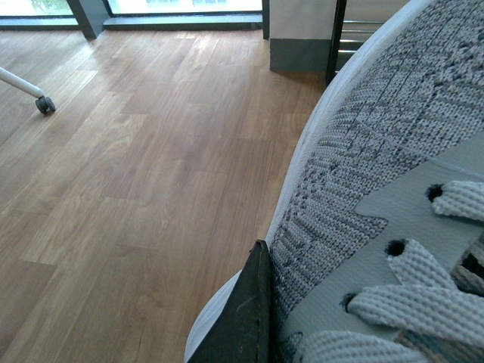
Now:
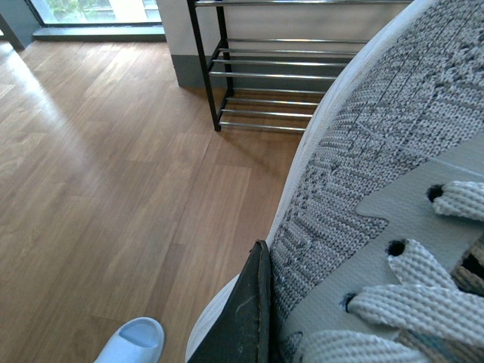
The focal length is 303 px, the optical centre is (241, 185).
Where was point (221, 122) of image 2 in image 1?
hidden
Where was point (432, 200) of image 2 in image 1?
on the gripper
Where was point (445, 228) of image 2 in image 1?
on the gripper
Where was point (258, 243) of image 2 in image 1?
on the gripper
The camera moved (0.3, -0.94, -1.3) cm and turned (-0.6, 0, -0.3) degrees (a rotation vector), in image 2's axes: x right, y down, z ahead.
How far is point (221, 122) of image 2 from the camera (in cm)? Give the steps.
Same point in image 1: hidden, so can't triangulate
Depth ~ 87.5 cm
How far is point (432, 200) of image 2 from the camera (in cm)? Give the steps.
Same point in image 1: it moves with the camera, so can't triangulate
Depth ~ 6.3 cm
